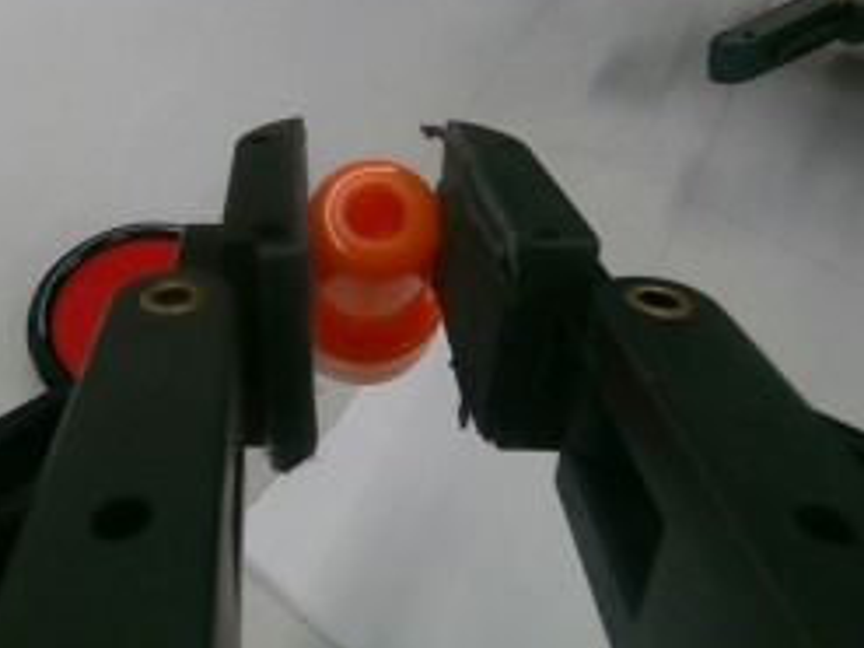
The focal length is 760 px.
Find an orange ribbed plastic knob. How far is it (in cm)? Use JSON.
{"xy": [376, 218], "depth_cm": 10.9}
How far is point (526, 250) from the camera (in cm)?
8.2
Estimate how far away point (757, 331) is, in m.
0.259
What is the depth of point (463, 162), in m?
0.102
